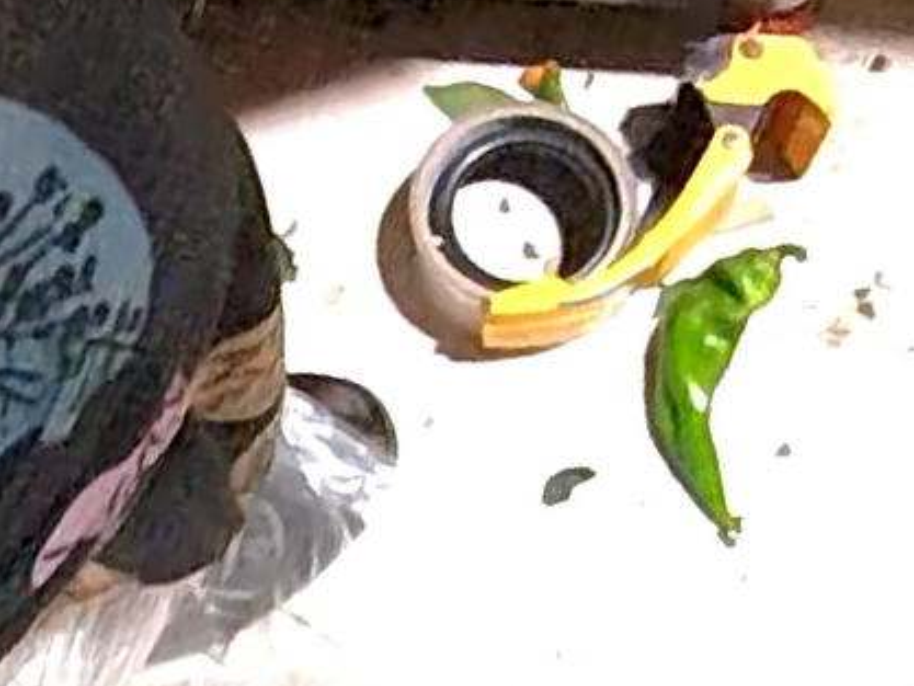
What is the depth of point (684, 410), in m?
0.540
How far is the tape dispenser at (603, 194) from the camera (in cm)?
56.1
